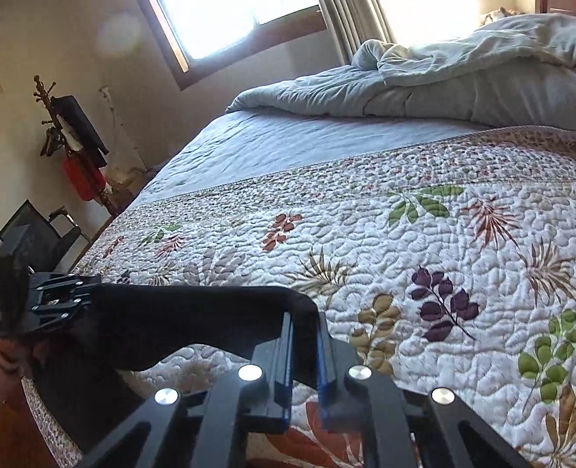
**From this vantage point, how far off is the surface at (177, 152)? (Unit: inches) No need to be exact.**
Looks like 95 in.

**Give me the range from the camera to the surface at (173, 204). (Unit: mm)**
The surface at (173, 204) sits about 809 mm away.

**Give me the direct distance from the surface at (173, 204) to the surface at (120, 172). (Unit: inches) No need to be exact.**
About 83 in.

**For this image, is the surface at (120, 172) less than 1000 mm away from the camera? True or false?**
false

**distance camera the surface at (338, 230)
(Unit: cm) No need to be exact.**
I'd say 40 cm.

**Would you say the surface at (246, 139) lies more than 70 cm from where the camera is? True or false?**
true

